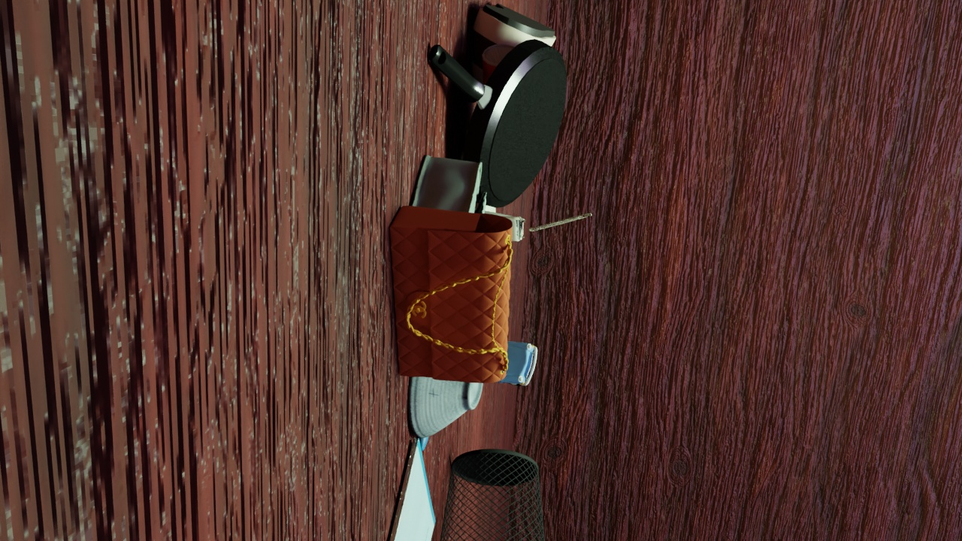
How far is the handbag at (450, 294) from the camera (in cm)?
65.9
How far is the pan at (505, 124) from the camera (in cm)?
85.4
